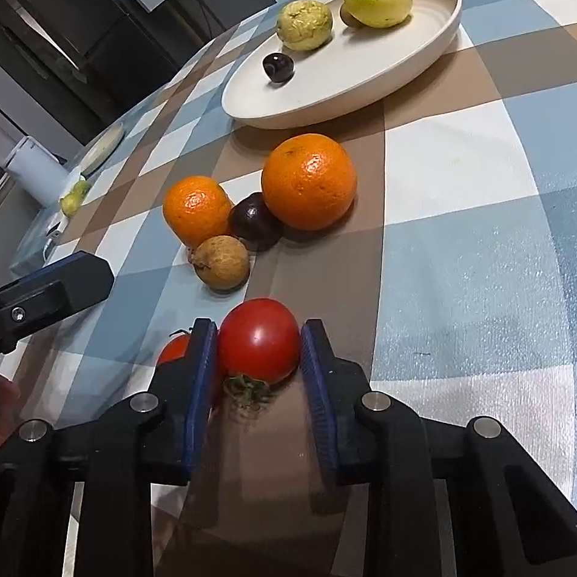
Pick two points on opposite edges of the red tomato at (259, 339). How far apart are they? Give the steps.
Actual size ≈ 3.6 cm
Endpoints: (259, 298), (259, 397)
Apparent size = 397 - 298 = 99 px
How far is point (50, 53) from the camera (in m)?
2.263
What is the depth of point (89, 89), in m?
2.512
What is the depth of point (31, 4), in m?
1.857
